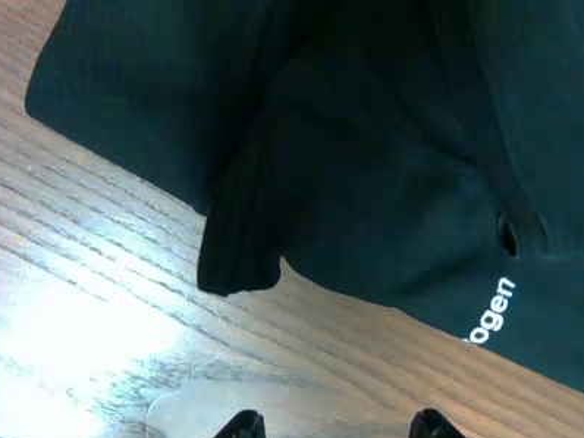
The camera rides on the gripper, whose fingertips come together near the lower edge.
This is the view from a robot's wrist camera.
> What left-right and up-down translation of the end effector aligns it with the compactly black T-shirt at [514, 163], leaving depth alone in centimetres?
right by 7.5cm and up by 2.2cm
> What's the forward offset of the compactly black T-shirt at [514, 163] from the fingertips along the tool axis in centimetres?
13.0cm
